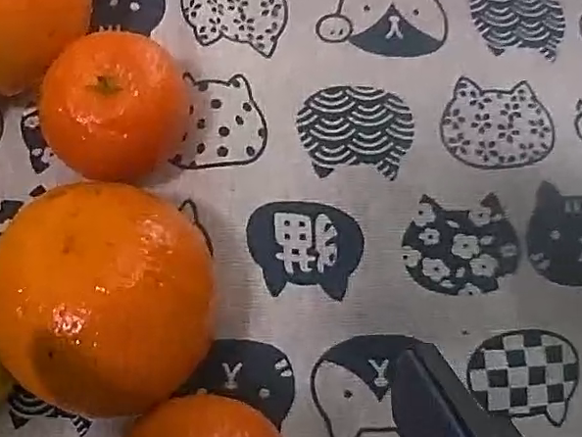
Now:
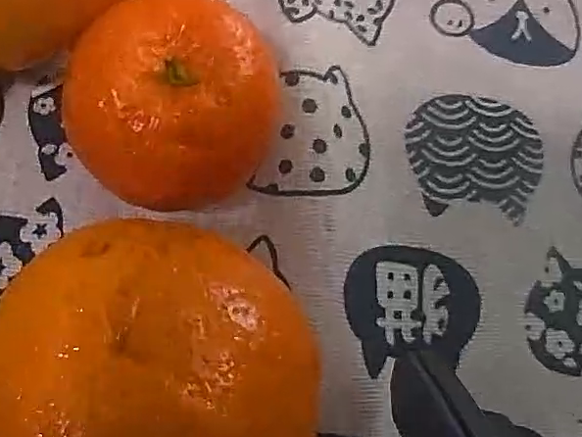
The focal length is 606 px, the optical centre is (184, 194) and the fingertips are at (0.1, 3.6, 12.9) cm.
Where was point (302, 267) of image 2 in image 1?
[214, 219]
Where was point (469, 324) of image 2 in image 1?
[355, 257]
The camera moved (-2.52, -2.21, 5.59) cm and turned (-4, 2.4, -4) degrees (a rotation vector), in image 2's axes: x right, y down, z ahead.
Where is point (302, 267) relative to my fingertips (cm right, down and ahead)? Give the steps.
Match in image 1: (214, 219)
Lens distortion: small
With the camera's turn undone = (214, 219) rotated by (4, -2.4, 4) degrees = (188, 178)
Parallax in x = 188 − 302 = -114 px
Pixels from centre = 188 − 184 = 4 px
Depth = (focal length × move right − pixels from centre × move ahead) / parallax = (606 × (-2.52) − 4 × 5.59) / (-114) = (-1527.12 − 22.36) / (-114) = -1549.48 / (-114) = 13.6 cm
Right of the camera = (x − centre x) × depth / focal length = (302 − 184) × 13.6 / 606 = 2.6 cm
Down from the camera = (y − centre y) × depth / focal length = (267 − 194) × 13.6 / 606 = 1.6 cm
Offset = (right, down, depth) − fingertips = (2.6, 1.6, 13.6) − (0.1, 3.6, 12.9) = (2.5, -2.0, 0.7) cm
Is that point where the fingertips would close? maybe
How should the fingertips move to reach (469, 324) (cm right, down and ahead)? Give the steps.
Match in image 1: (355, 257)
Lens distortion: too large to triangulate
Estimated depth ≈ 13.7 cm
Right of the camera ≈ 7.1 cm
Down from the camera ≈ 3.3 cm
Offset = (right, down, depth) − fingertips = (7.1, 3.3, 13.7) − (0.1, 3.6, 12.9) = (7.0, -0.3, 0.8) cm
Is that point where the fingertips would close? no
